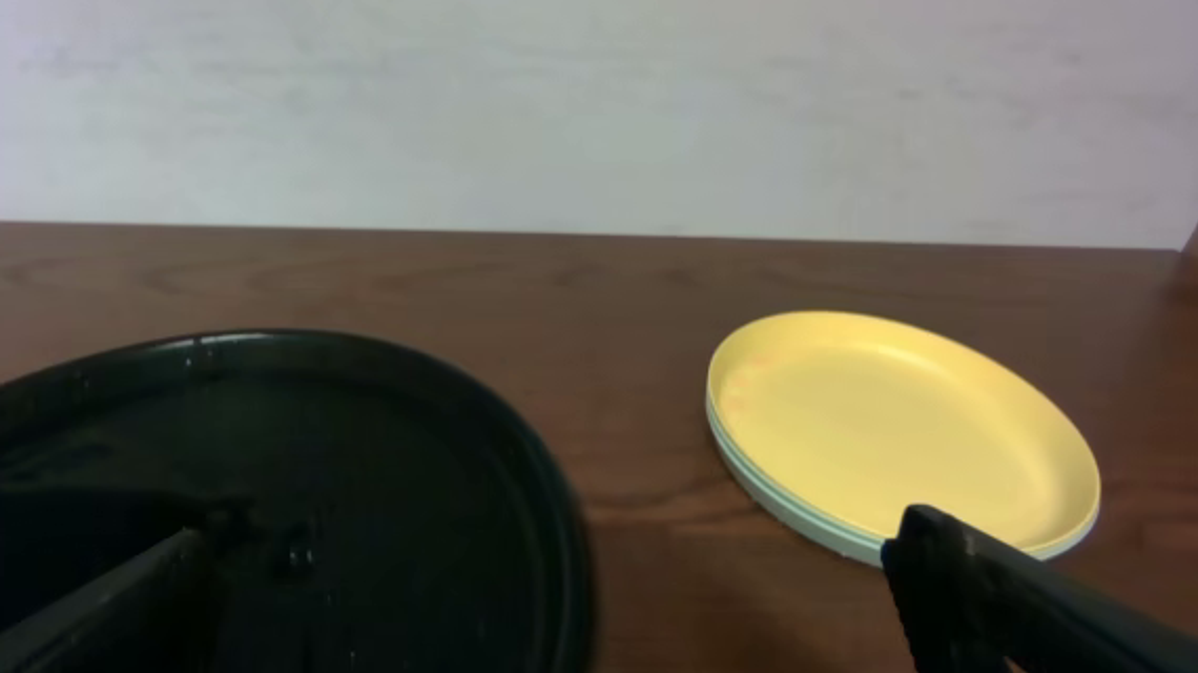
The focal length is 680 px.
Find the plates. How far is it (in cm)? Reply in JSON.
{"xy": [898, 434], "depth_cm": 36.4}
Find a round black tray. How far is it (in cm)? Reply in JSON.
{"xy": [396, 518], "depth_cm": 31.7}
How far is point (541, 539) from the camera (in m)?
0.302
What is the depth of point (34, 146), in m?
0.593
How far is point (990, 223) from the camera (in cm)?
59.3
